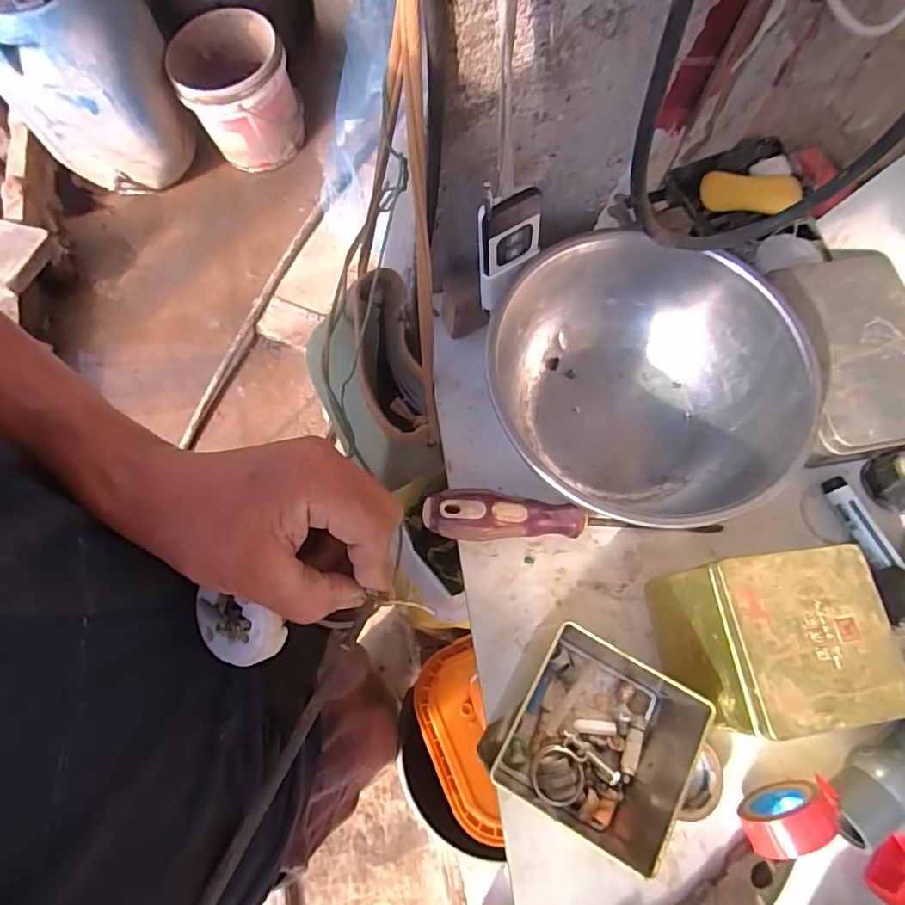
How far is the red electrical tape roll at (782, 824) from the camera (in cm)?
30.4
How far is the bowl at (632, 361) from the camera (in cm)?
37.5
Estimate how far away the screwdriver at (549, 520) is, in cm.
36.5
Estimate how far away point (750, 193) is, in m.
0.475
